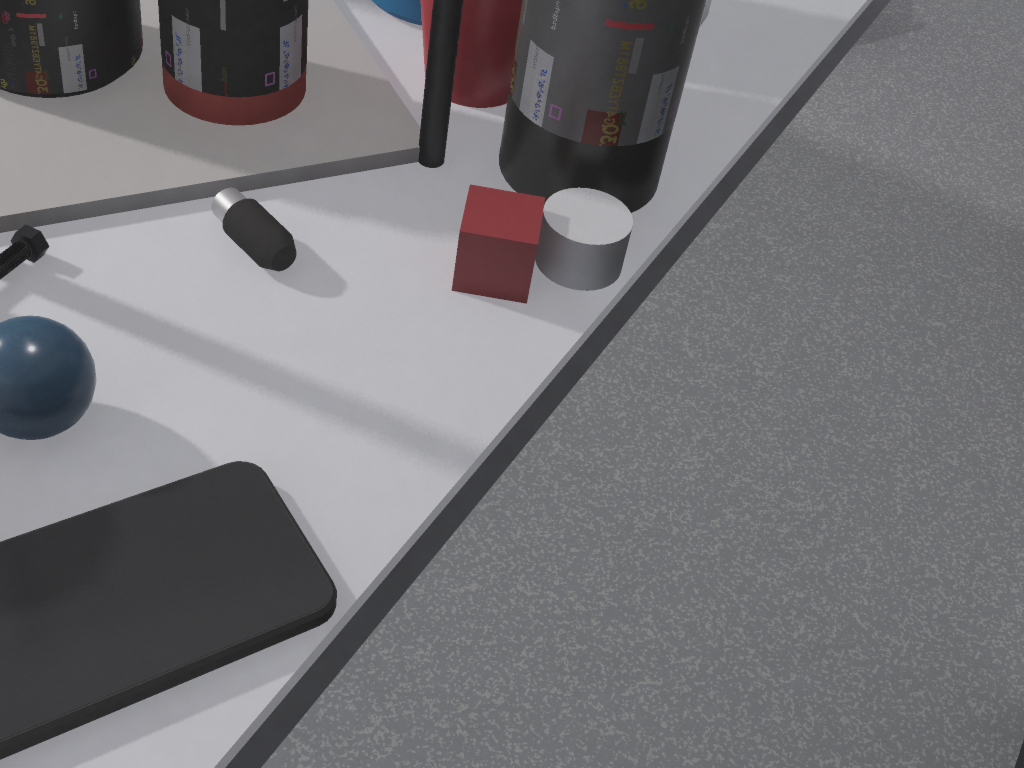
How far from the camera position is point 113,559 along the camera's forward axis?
0.43 meters

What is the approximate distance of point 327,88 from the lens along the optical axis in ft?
2.06

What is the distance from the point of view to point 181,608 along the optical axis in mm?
416

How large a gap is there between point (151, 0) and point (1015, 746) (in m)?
1.00

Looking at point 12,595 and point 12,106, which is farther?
point 12,106

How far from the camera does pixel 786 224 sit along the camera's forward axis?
173.7 centimetres

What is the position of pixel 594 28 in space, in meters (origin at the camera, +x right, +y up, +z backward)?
(0.033, 0.142, -0.532)

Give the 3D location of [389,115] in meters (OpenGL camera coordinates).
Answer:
(-0.057, 0.125, -0.620)

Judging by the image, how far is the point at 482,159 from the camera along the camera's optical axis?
2.032 feet

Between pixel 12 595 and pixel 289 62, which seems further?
pixel 289 62

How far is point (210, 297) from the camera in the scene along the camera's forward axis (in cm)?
52.9

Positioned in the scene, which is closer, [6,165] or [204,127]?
[6,165]

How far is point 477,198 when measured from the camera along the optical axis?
21.48 inches

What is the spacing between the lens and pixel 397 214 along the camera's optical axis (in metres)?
0.58

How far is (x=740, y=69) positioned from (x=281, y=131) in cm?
25.6

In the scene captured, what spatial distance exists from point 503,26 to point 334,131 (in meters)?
0.09

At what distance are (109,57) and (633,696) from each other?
31.47 inches
